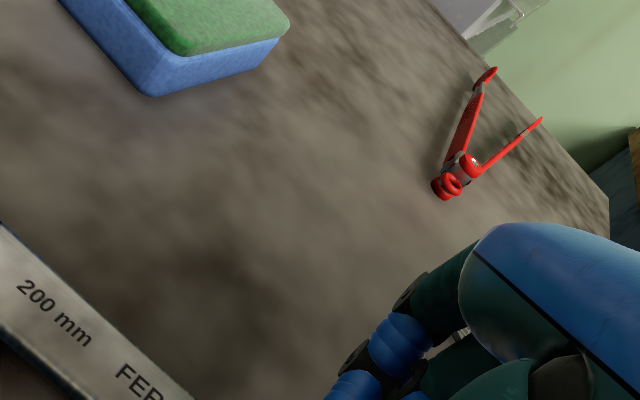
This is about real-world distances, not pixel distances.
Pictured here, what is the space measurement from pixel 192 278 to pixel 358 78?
24.3 centimetres

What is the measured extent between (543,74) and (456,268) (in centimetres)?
141.0

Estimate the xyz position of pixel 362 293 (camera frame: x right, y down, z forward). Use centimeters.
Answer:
(1.8, 4.0, 26.3)

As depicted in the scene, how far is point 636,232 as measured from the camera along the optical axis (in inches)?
37.59

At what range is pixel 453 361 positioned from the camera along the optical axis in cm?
15.6

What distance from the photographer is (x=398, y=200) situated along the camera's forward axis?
0.34 metres

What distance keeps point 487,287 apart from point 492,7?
0.73 meters

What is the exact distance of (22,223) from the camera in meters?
0.17

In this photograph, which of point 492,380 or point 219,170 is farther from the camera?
point 219,170

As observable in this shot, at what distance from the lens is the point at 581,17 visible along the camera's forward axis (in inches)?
53.55

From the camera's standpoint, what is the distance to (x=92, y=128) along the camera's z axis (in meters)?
0.21

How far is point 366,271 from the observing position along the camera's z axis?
0.28 metres

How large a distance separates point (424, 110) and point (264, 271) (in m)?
0.27

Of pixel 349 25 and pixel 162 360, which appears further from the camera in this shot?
pixel 349 25

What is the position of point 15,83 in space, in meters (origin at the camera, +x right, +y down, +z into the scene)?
(-0.102, -0.039, 0.204)

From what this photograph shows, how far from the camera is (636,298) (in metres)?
0.08

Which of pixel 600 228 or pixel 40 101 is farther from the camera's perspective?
pixel 600 228

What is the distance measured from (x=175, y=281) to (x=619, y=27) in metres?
1.40

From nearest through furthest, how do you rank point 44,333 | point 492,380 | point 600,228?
point 492,380, point 44,333, point 600,228

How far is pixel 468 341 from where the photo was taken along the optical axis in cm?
15.5

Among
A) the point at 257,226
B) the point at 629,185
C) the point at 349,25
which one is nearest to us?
the point at 257,226

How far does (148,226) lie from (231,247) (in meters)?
0.03

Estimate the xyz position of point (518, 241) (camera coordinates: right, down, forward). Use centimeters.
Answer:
(3.8, 0.8, 11.6)
